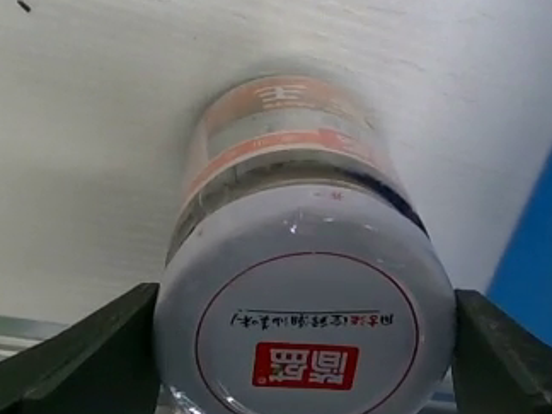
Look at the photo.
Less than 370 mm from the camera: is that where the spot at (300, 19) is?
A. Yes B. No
A
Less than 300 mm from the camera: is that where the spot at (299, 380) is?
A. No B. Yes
B
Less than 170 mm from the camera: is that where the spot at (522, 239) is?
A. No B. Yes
A
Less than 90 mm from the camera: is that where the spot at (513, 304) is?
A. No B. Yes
A
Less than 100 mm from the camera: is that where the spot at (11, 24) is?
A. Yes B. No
B
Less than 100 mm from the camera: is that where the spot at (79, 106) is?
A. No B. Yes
A
